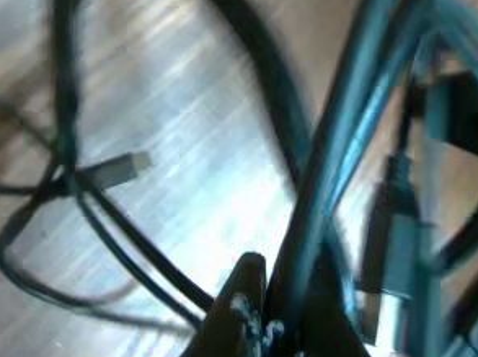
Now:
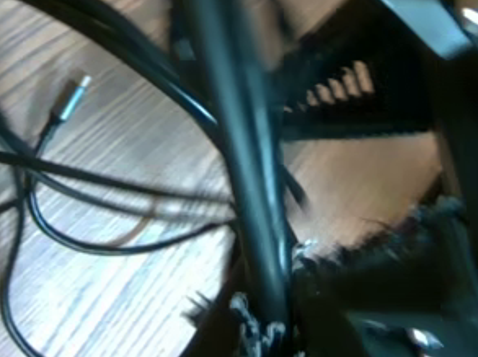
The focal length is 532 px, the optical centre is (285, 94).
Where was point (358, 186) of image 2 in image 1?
[450, 203]
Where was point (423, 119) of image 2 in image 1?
moved
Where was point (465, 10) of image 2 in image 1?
moved
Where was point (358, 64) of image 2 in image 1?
moved
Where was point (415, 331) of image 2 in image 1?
moved
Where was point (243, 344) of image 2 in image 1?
on the gripper
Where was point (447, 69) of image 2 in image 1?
moved
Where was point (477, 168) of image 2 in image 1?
moved
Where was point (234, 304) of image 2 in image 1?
on the gripper
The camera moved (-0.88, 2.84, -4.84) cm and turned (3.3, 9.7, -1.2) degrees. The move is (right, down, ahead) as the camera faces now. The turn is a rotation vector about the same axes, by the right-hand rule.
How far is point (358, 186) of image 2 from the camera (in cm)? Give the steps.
Match in image 1: (450, 203)
Lens distortion: small
With the camera's turn undone = (450, 203) rotated by (-3.3, -9.7, 1.2) degrees = (354, 233)
Parallax in y = 233 - 186 = 47 px
Pixels from centre = 233 - 94 = 139 px
Depth = (focal length · move down - pixels from centre · move ahead) / parallax = (532 · 2.84 - 139 · (-4.84)) / 47 = (1510.88 - (-672.76)) / 47 = 2183.64 / 47 = 46.5 cm
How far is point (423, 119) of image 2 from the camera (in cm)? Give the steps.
Match in image 1: it moved, so can't triangulate
Depth by eye ≈ 18.5 cm
